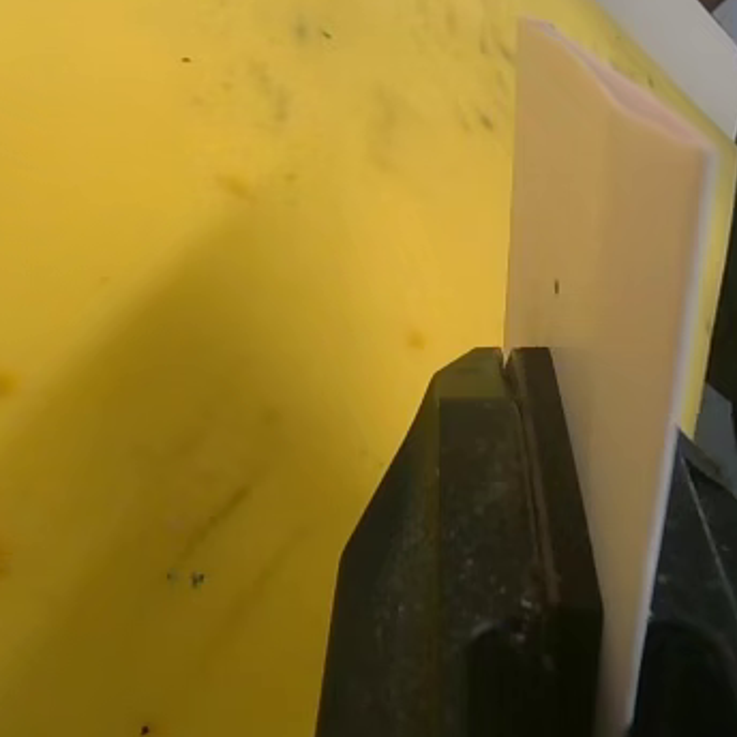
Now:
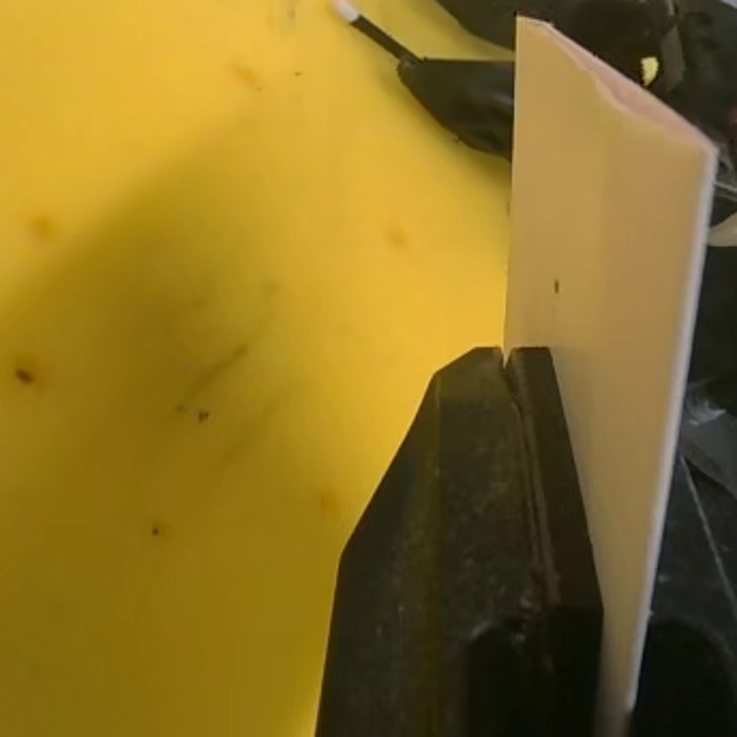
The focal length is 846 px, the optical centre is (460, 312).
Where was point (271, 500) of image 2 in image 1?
[284, 668]
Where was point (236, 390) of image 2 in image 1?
[237, 542]
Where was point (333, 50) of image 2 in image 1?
[329, 146]
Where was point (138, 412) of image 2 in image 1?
[118, 585]
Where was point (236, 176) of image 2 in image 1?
[226, 296]
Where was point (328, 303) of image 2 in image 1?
[340, 423]
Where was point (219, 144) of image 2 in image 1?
[205, 263]
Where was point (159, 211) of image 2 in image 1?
[138, 346]
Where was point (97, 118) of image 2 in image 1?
[64, 254]
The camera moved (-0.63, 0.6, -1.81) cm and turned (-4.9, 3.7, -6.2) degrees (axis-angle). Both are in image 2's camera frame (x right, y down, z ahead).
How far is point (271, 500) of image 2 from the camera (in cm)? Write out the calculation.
In image 1: (284, 668)
Lens distortion: small
With the camera's turn undone = (284, 668) rotated by (4.9, -3.7, 6.2) degrees = (199, 567)
Shift in x = 199 - 271 = -72 px
Pixels from centre = 199 - 460 = -261 px
Depth = (focal length × move right - pixels from centre × move ahead) / shift = (846 × (-0.63) - (-261) × (-1.81)) / (-72) = (-532.98 - 472.41) / (-72) = -1005.39 / (-72) = 14.0 cm
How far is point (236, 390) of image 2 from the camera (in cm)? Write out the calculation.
In image 1: (237, 542)
Lens distortion: small
With the camera's turn undone = (237, 542) rotated by (4.9, -3.7, 6.2) degrees = (162, 442)
Shift in x = 162 - 236 = -74 px
Pixels from centre = 162 - 460 = -298 px
Depth = (focal length × move right - pixels from centre × move ahead) / shift = (846 × (-0.63) - (-298) × (-1.81)) / (-74) = (-532.98 - 539.38) / (-74) = -1072.36 / (-74) = 14.5 cm
